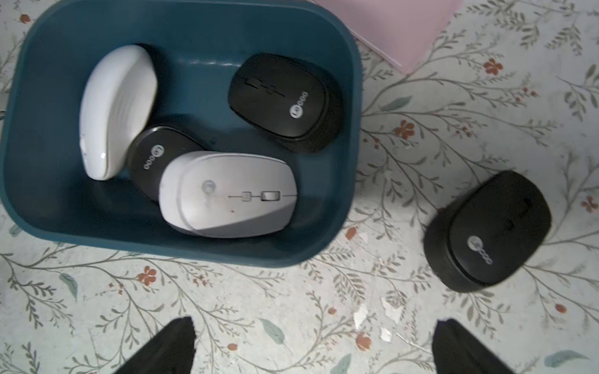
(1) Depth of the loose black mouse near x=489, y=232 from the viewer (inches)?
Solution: 7.5 inches
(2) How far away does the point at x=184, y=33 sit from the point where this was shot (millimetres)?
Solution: 228 millimetres
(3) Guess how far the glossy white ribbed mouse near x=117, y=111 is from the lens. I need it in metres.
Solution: 0.221 metres
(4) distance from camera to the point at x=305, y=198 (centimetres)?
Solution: 23.8 centimetres
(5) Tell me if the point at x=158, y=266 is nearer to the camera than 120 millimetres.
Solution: nope
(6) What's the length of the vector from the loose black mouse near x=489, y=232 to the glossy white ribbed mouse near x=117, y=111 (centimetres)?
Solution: 28.7 centimetres
